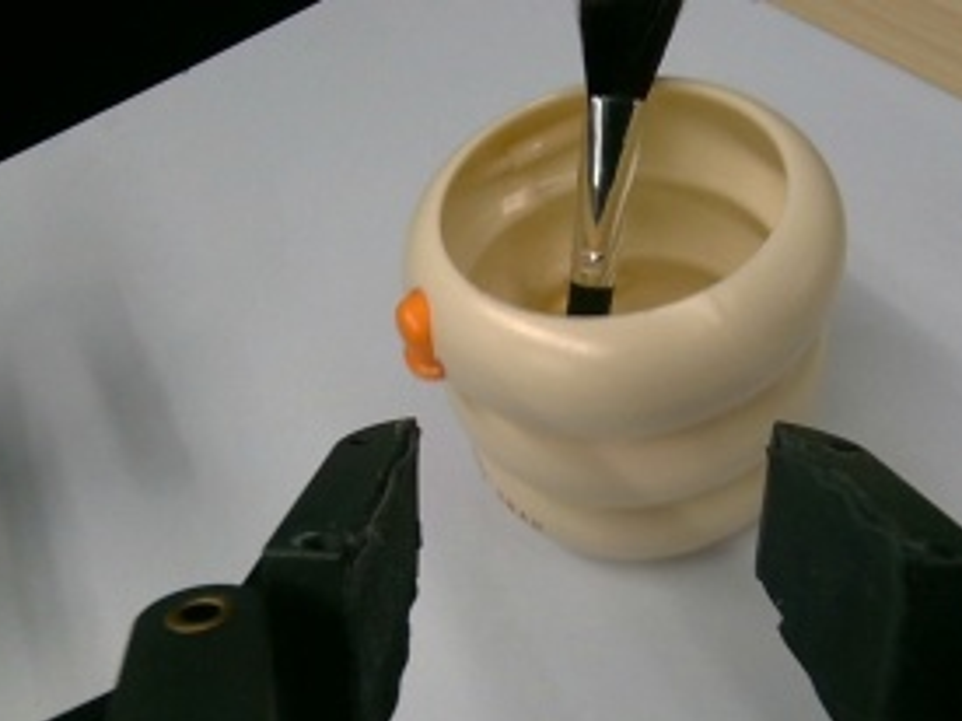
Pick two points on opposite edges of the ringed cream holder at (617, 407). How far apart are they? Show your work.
Actual size ≈ 12.3 cm
Edge pixels: (565, 543), (661, 80)
Apparent size = √((661 − 565)² + (543 − 80)²) = 473 px
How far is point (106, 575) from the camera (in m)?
0.266
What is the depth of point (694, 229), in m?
0.222
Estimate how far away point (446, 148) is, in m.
0.354
